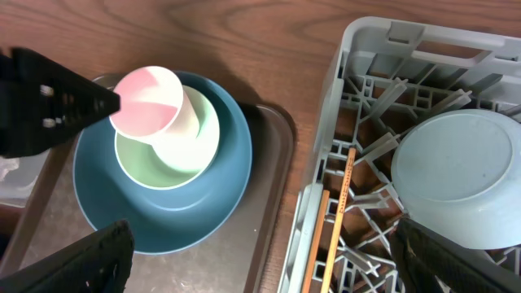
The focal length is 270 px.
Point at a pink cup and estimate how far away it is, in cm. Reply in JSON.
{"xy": [156, 114], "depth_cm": 27.5}
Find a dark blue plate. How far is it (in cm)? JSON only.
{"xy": [174, 216], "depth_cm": 31.3}
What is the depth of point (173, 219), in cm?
31.1
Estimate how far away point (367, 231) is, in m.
0.287
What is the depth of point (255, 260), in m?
0.294
